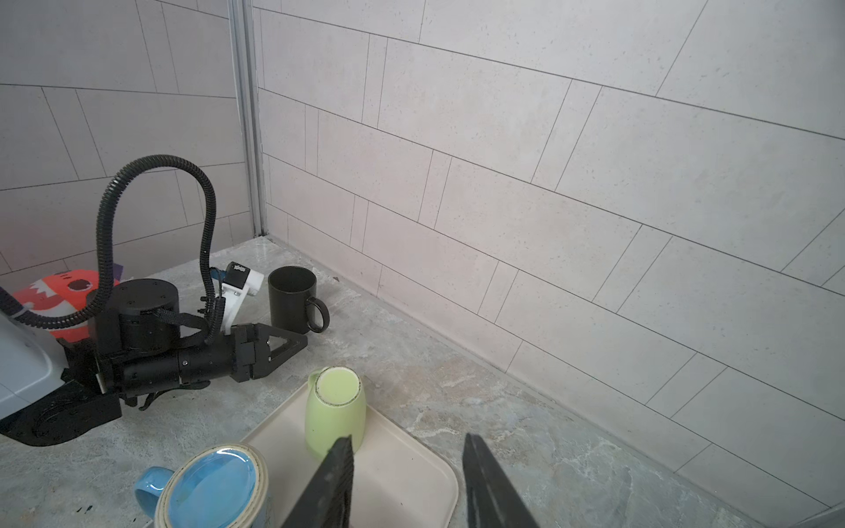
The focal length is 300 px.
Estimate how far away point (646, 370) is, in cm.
49.1
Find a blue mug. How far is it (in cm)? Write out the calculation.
Location: (215, 493)
Edge pixels: (134, 485), (268, 485)
Apparent span = 268 - 134 = 134 px
Real span ≈ 12.4 cm
Distance = focal length × real span / apparent span = 300 × 12.4 / 134 = 27.8 cm
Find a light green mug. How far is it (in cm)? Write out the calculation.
Location: (336, 408)
Edge pixels: (306, 411), (365, 415)
Apparent span = √((365 - 306)² + (415 - 411)²) = 59 px
Real span ≈ 7.4 cm
Distance = focal length × real span / apparent span = 300 × 7.4 / 59 = 37.6 cm
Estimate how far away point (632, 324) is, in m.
0.475
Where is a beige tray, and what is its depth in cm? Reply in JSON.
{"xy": [406, 481], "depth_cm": 40.5}
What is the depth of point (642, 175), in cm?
39.7
